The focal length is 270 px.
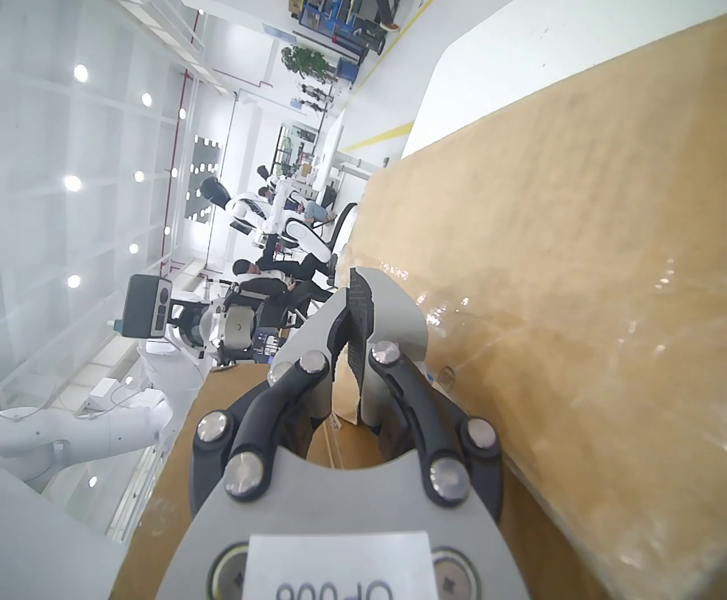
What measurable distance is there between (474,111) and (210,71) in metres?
7.895

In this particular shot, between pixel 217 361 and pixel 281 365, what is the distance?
11.15 inches

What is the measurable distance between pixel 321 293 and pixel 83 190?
510.9cm

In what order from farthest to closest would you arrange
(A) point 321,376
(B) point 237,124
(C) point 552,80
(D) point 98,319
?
(B) point 237,124, (D) point 98,319, (C) point 552,80, (A) point 321,376

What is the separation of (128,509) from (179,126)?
26.967ft

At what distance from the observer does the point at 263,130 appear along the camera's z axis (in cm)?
676.4

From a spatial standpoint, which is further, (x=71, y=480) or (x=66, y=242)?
(x=66, y=242)

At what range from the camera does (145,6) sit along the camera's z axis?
3.874m

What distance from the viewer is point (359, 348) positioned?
0.357 ft

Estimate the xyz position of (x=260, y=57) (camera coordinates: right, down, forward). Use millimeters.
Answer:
(-2081, -5104, 5793)

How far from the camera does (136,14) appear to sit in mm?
4163

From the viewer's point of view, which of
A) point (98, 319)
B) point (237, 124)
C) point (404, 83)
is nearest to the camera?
point (404, 83)

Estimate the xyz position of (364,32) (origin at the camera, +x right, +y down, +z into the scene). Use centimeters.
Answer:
(16.5, -396.2, 401.2)

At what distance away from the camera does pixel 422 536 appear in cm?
4.5

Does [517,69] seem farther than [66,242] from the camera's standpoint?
No

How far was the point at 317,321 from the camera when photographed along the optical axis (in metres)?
0.107

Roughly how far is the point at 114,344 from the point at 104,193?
3.131 metres

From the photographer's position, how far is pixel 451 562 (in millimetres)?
43

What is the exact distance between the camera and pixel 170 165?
6601mm

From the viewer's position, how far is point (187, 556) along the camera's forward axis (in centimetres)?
4.3

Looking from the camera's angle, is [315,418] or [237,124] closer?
[315,418]

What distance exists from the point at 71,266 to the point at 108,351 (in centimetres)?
194.5

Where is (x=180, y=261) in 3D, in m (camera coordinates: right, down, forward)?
(-4.799, -0.692, 7.376)
